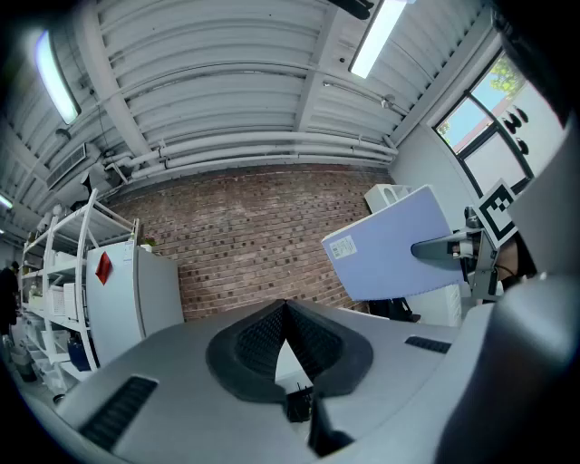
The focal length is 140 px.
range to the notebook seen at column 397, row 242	0.22 meters
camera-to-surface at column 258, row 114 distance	1.30 meters
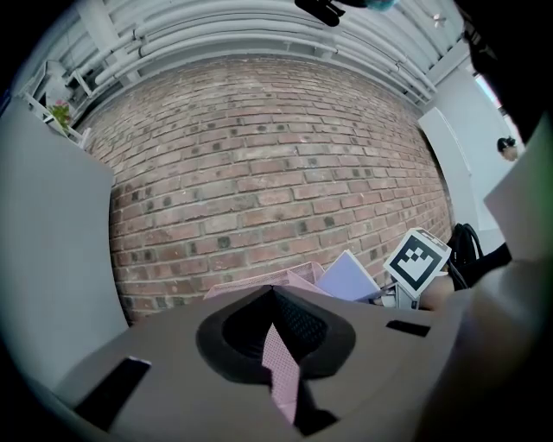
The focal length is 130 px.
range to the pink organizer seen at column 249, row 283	0.35 meters
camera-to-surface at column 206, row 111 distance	0.44 meters
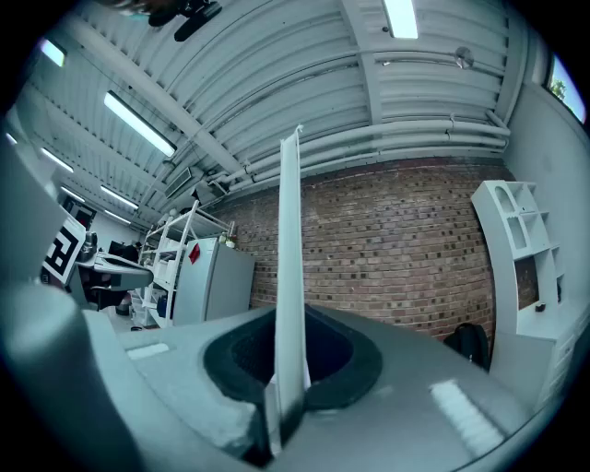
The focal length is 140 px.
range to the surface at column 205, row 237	1.94 meters
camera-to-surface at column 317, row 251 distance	1.29 meters
